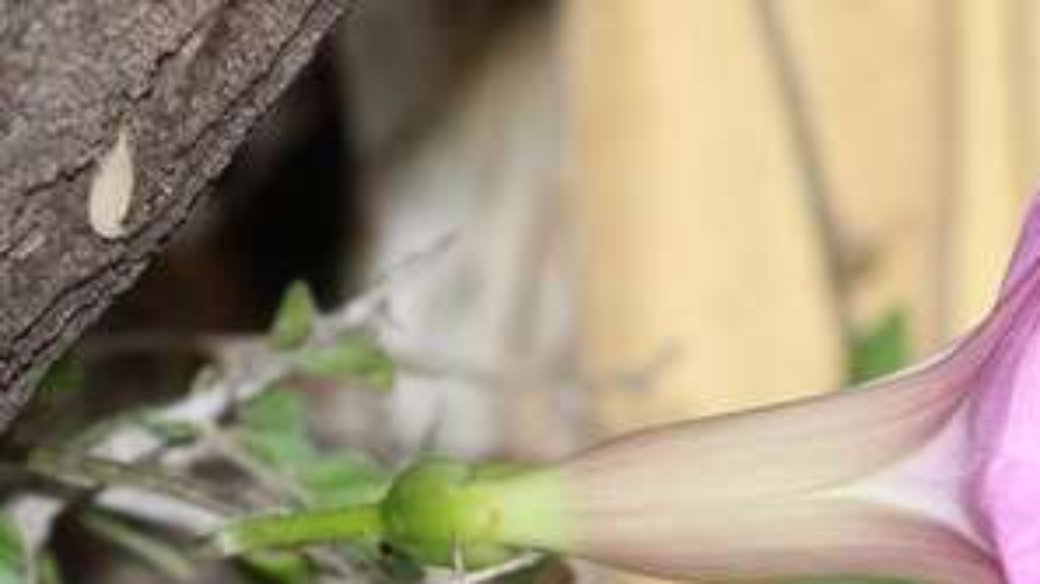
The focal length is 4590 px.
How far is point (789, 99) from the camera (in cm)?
46.7
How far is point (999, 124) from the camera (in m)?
0.47
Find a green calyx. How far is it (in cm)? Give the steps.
Position in the image: (428, 515)
Edge pixels: (222, 533), (562, 505)
Span in pixels = √((562 − 222)² + (533 − 505)²) = 341 px
Actual span ≈ 2.2 cm
Depth = focal length × actual span / span in pixels = 4590 × 2.2 / 341 = 29.6 cm
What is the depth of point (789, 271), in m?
0.47
